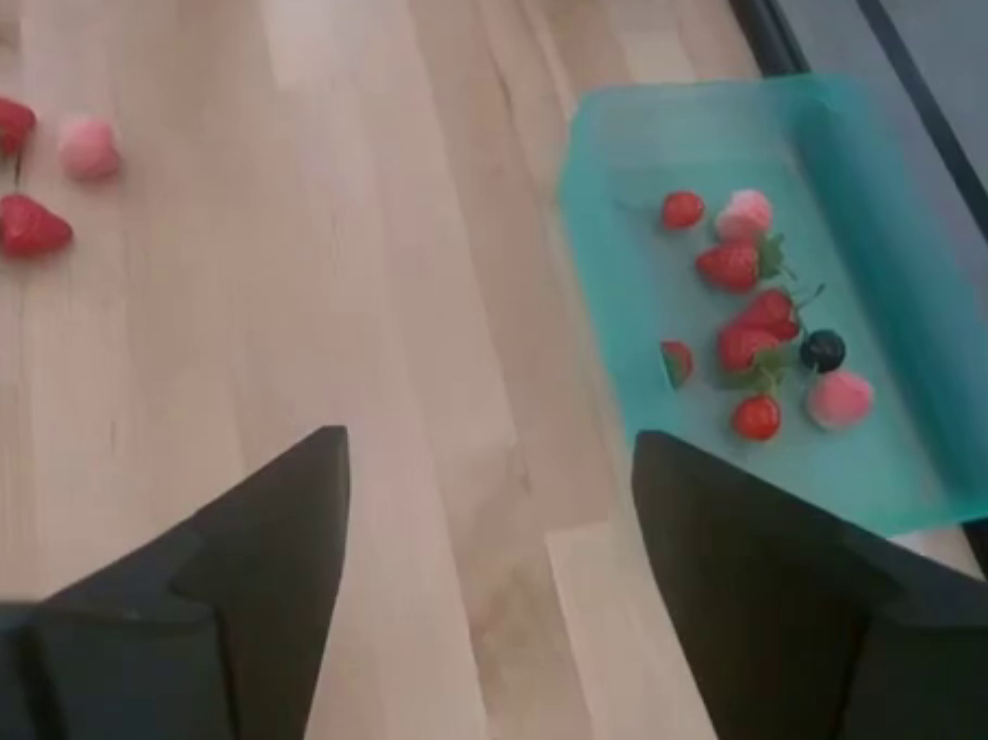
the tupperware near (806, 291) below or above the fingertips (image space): above
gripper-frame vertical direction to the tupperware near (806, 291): down
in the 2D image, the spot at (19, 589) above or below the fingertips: below
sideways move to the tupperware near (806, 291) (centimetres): right 21.9
